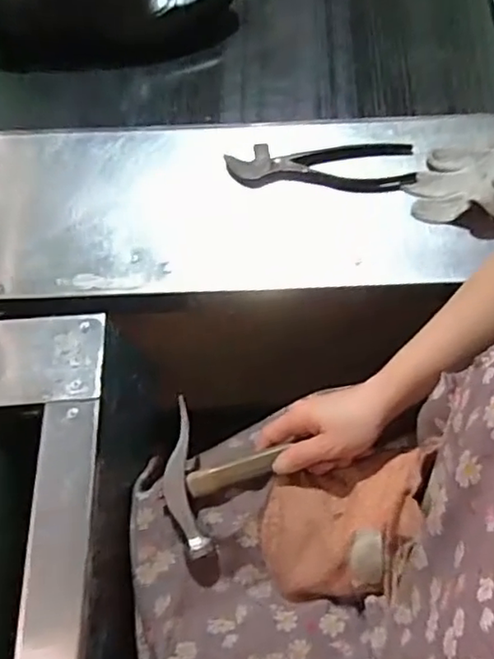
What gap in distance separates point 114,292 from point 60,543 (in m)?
0.235

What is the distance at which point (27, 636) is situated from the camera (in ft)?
1.627

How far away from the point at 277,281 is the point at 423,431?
0.690 feet

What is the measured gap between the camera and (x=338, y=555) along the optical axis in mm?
532

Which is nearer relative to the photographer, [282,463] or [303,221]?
[282,463]

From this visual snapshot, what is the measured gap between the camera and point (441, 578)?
0.380m

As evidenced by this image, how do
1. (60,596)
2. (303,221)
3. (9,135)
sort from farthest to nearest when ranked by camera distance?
(9,135)
(303,221)
(60,596)

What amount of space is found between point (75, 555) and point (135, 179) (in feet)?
1.252

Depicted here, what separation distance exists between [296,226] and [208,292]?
11.5 cm

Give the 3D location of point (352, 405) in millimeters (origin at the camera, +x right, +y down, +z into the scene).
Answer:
(94, 67, 534)

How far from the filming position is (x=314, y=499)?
55.4 centimetres

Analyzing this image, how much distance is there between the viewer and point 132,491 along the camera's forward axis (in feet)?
2.018

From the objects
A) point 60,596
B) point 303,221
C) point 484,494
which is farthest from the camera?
point 303,221

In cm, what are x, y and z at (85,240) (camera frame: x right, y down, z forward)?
(-16.3, -9.1, 65.8)

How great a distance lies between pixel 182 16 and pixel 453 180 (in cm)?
42.0

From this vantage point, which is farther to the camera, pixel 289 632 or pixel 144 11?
pixel 144 11

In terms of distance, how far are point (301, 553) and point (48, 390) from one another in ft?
0.871

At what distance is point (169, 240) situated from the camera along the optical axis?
64.7 centimetres

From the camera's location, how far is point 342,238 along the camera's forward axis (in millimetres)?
616

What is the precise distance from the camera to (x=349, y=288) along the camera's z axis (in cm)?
60.4

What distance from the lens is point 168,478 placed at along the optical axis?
0.570 meters

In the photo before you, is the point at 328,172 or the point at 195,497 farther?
the point at 328,172

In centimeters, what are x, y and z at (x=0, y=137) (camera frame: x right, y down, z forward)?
(-27.2, -21.4, 73.0)
